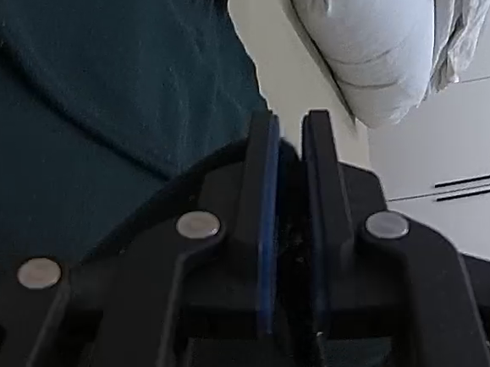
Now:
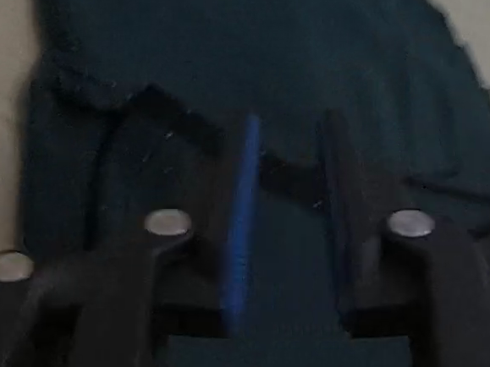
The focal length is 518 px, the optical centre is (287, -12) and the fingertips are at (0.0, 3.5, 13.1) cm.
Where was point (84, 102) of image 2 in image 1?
out of view
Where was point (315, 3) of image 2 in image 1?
[153, 14]
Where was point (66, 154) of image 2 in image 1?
out of view
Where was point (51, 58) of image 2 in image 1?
out of view
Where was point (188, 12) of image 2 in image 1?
out of view
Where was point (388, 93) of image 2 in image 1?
[190, 109]
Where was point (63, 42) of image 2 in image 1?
out of view
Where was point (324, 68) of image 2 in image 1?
[146, 67]
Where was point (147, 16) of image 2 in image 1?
out of view
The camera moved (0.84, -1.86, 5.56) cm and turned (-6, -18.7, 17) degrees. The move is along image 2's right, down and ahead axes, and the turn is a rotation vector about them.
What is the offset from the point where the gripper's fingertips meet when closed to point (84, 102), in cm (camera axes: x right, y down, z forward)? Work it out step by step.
Same point in image 1: out of view, so can't triangulate
Estimated depth: about 16.2 cm
Right of the camera: about -6.8 cm
Down from the camera: about 3.9 cm
From the fingertips = (right, down, depth) - fingertips = (-6.8, 3.9, 16.2) - (0.0, 3.5, 13.1) = (-6.8, 0.4, 3.1) cm
Between the fingers? no
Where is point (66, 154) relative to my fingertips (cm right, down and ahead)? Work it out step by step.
Same point in image 1: out of view, so can't triangulate
Estimated depth: about 15.1 cm
Right of the camera: about -7.2 cm
Down from the camera: about 5.4 cm
From the fingertips = (right, down, depth) - fingertips = (-7.2, 5.4, 15.1) - (0.0, 3.5, 13.1) = (-7.2, 1.9, 2.0) cm
Between the fingers? no
